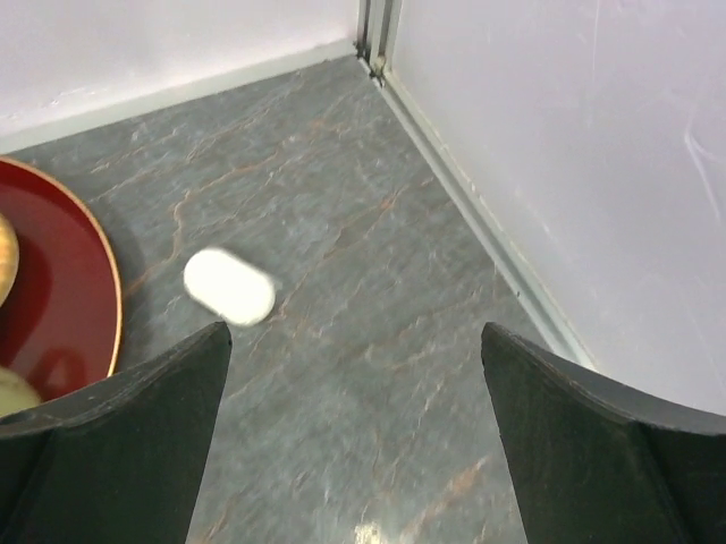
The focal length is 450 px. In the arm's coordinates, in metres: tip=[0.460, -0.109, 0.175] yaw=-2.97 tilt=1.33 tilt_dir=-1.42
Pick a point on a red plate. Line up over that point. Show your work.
Red plate: pixel (61, 308)
Spot straight below the gripper: (337, 414)
Error right in the picture ≈ -0.189 m
Error up in the picture ≈ 0.067 m
Picture right, in the arm's axes = (cos(yaw), sin(yaw)) = (cos(-2.97), sin(-2.97)) = (-0.985, -0.171)
Picture up, in the arm's axes = (-sin(yaw), cos(yaw)) = (0.171, -0.985)
Move = error right × picture right + error up × picture up = -0.189 × (-0.985, -0.171) + 0.067 × (0.171, -0.985) = (0.198, -0.034) m
Target = tip + move = (0.460, -0.109) + (0.198, -0.034) = (0.658, -0.143) m
Length of the move = √(0.198² + (-0.034)²) = 0.201 m
Lined up before the move (within 0.02 m)? 0.201 ≥ 0.02, so no
